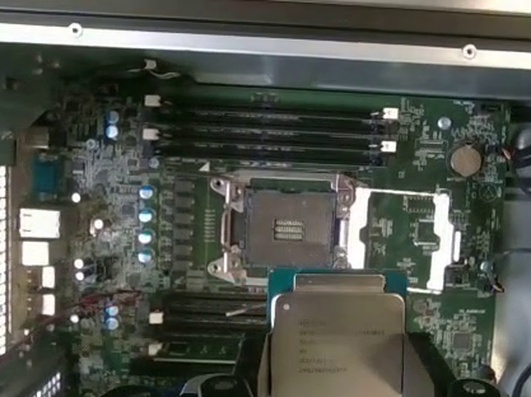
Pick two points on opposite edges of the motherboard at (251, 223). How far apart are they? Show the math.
Physical size: about 28.3 cm
Edges: (73, 233), (501, 210)
Size in the image = sqrt((501 - 73)^2 + (233 - 210)^2) = 429 px
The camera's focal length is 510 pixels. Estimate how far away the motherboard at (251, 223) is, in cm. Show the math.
Distance = focal length * physical size / size in the image = 510 * 28.3 / 429 = 33.6 cm
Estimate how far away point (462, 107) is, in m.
0.331
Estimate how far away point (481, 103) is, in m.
0.332
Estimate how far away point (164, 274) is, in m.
0.329
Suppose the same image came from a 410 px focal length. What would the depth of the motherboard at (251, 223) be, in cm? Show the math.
Distance = focal length * physical size / size in the image = 410 * 28.3 / 429 = 27.0 cm
